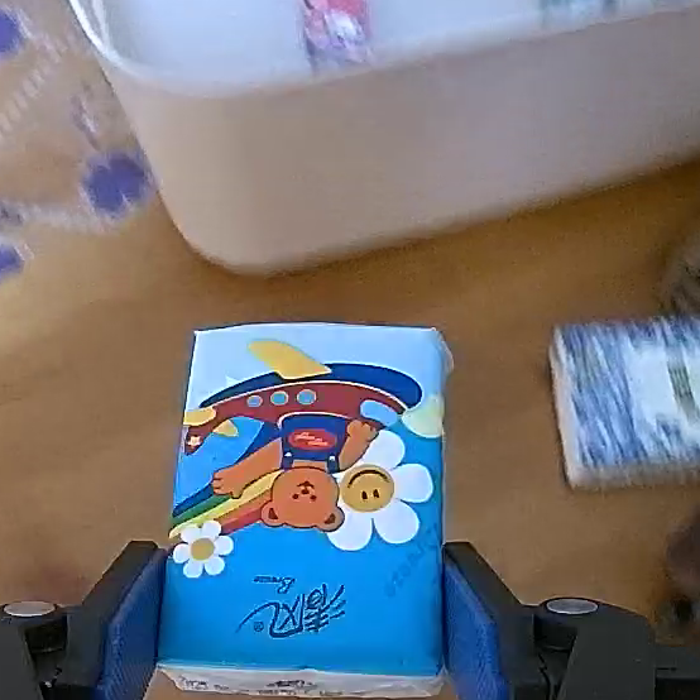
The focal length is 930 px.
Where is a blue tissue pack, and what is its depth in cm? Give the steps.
Location: (307, 490)
Edges: (299, 694), (307, 324)
Span in pixels = sqrt((307 - 299)^2 + (694 - 324)^2) = 370 px
Physical span: about 5.8 cm
Depth = focal length * physical span / span in pixels = 930 * 5.8 / 370 = 14.6 cm
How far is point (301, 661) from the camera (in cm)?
12.5
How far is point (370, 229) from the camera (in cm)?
32.1
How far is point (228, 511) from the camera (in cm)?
13.6
